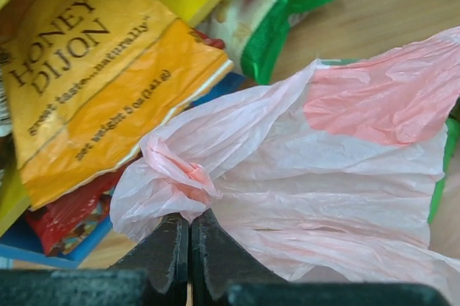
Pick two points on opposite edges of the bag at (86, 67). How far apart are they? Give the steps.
Physical span ≈ 14.9 cm
Edges: (15, 138), (156, 0)
Span in pixels = √((156 - 15)² + (138 - 0)²) = 197 px
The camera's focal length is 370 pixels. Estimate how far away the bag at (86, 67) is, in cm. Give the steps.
Depth = focal length × physical span / span in pixels = 370 × 14.9 / 197 = 28.0 cm
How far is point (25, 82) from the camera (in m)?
0.284
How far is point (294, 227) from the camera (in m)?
0.140
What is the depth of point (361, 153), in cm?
14.0
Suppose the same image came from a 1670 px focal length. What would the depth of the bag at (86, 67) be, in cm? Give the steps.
Depth = focal length × physical span / span in pixels = 1670 × 14.9 / 197 = 126.3 cm
